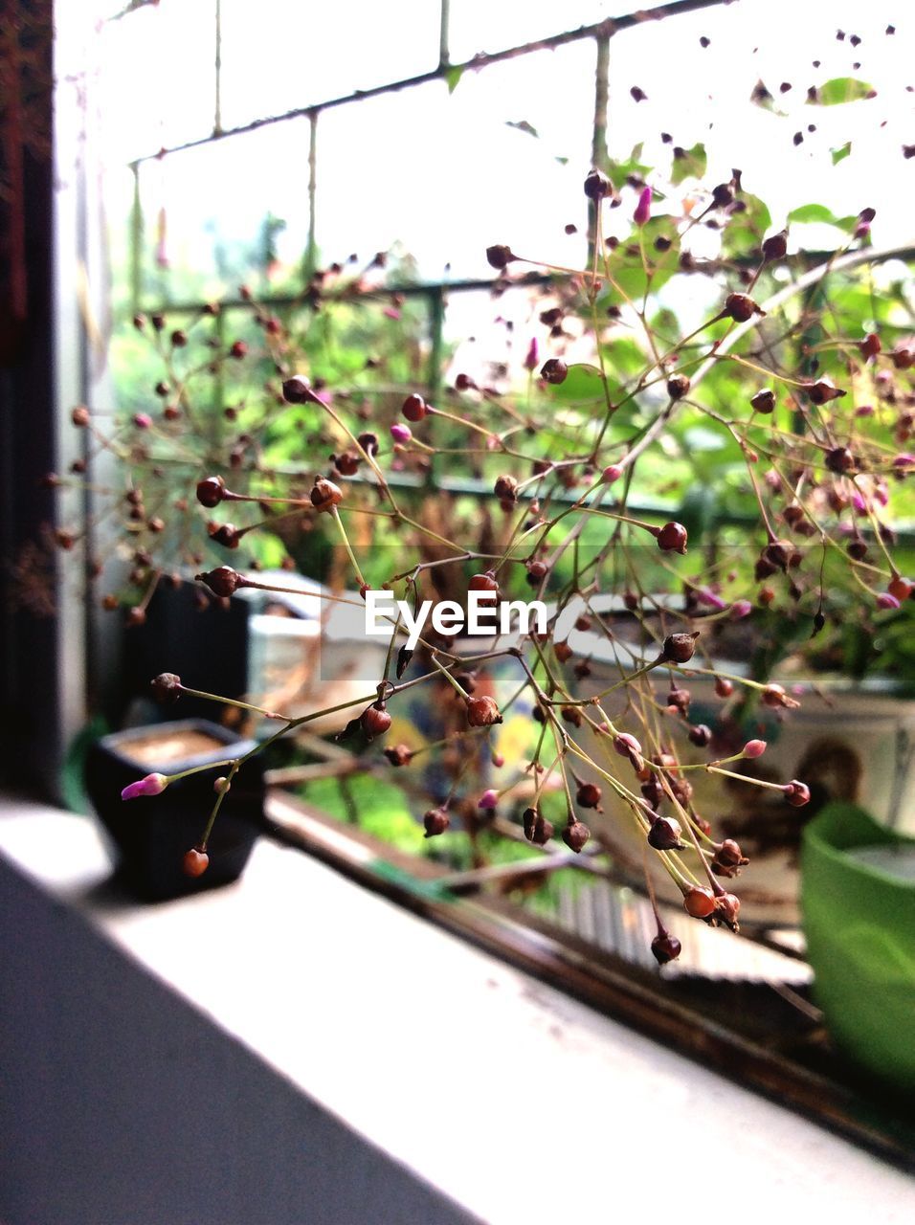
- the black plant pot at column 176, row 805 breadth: 8.0 centimeters.
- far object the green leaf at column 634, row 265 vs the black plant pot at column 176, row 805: The black plant pot.
